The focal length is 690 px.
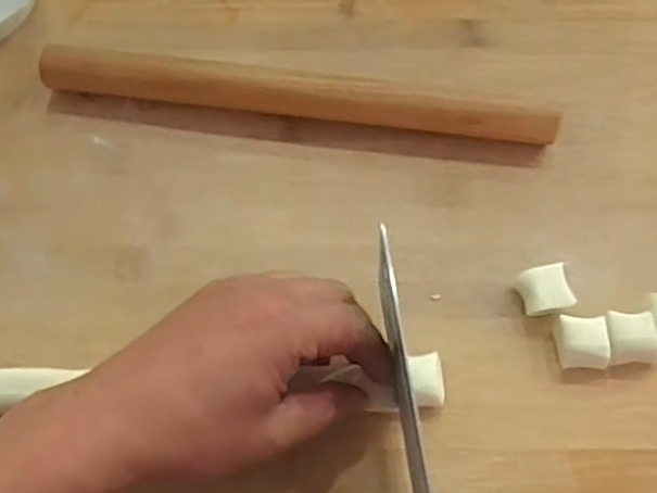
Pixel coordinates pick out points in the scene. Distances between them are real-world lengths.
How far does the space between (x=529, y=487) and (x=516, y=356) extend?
6.4 centimetres

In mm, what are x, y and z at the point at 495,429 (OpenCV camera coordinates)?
(83, 90, 343)

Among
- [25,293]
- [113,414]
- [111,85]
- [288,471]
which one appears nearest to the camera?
[113,414]

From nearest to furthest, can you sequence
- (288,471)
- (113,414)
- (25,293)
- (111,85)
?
(113,414), (288,471), (25,293), (111,85)

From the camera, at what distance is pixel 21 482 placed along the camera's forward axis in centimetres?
25.1

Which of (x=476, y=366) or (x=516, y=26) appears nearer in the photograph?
(x=476, y=366)

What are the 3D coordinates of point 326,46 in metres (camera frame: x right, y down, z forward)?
(-0.001, -0.126, 0.437)

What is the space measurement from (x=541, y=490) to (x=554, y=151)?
0.621 ft

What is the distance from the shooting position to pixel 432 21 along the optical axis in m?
0.445

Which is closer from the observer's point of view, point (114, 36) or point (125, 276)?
point (125, 276)

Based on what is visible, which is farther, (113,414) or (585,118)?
(585,118)

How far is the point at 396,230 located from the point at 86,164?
186mm

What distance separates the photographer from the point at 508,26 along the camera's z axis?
44.3 centimetres

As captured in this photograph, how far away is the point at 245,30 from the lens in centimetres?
44.2

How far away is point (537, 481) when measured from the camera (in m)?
0.328

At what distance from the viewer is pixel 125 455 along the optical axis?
10.27 inches

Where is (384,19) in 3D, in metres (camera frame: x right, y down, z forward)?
(0.036, -0.146, 0.446)

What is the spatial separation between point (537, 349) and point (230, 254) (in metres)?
0.172

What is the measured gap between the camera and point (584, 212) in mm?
390

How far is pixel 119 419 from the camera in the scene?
0.262 m

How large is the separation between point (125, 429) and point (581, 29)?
0.363 meters

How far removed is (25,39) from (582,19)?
0.358 m

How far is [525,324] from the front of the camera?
363mm
